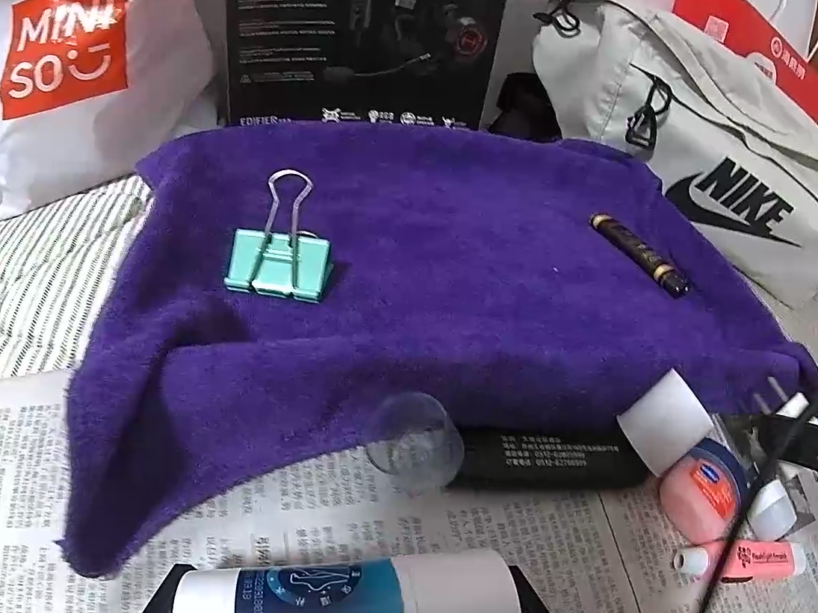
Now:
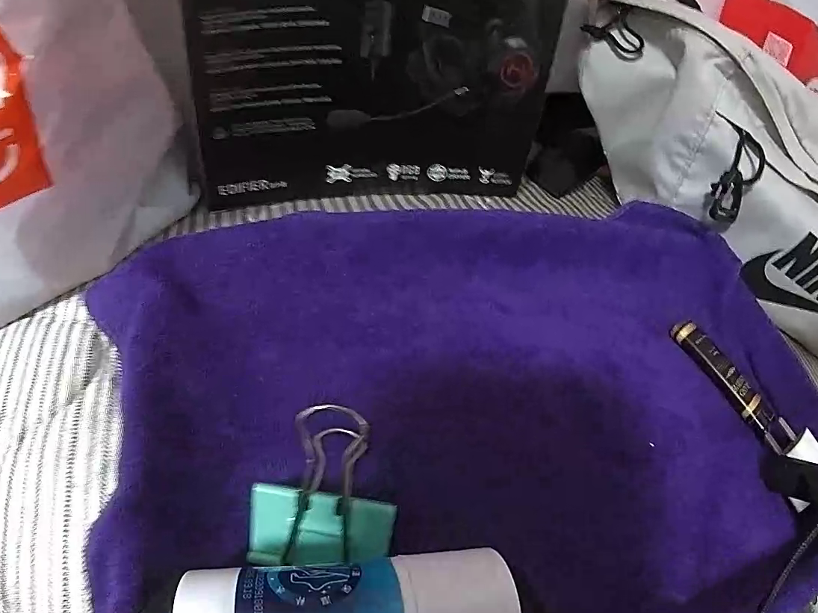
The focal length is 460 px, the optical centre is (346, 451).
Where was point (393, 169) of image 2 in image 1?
[373, 114]
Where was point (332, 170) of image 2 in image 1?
[326, 112]
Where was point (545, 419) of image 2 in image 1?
[461, 242]
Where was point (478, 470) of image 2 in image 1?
[401, 257]
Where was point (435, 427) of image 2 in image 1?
[373, 236]
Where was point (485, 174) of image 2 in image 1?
[447, 122]
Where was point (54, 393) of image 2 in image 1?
[101, 227]
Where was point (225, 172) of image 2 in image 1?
[245, 109]
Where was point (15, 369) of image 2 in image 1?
[70, 218]
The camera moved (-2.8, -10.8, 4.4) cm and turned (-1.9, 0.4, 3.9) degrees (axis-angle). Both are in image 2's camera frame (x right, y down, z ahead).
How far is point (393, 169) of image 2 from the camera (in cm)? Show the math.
Same point in image 1: (373, 114)
Lens distortion: too large to triangulate
Estimated depth: about 24.2 cm
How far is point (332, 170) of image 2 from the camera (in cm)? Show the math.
Same point in image 1: (326, 112)
Lens distortion: too large to triangulate
Estimated depth: about 23.6 cm
